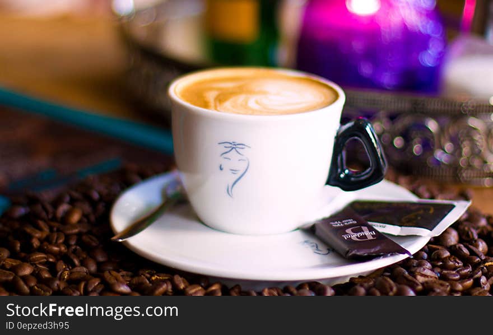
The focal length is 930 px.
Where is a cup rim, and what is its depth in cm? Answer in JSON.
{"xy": [253, 116], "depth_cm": 44.3}
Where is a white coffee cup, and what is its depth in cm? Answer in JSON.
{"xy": [266, 162], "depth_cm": 45.2}
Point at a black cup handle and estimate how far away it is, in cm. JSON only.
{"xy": [372, 152], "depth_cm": 47.2}
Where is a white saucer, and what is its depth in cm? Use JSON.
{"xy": [245, 250], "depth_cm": 45.4}
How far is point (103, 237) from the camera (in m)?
0.48
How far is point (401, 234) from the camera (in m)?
0.46
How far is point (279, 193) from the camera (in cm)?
46.3
